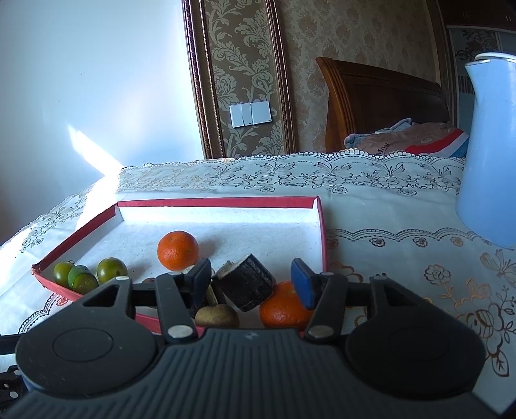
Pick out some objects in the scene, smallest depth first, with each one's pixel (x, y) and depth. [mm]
1. black block: [247, 283]; 137 mm
2. brown potato: [222, 315]; 141 mm
3. green tomato: [61, 270]; 200 mm
4. green tomato: [109, 268]; 206 mm
5. white light switch: [235, 110]; 881 mm
6. white light switch: [247, 117]; 910 mm
7. white light switch: [260, 112]; 924 mm
8. wooden bed headboard: [363, 98]; 1082 mm

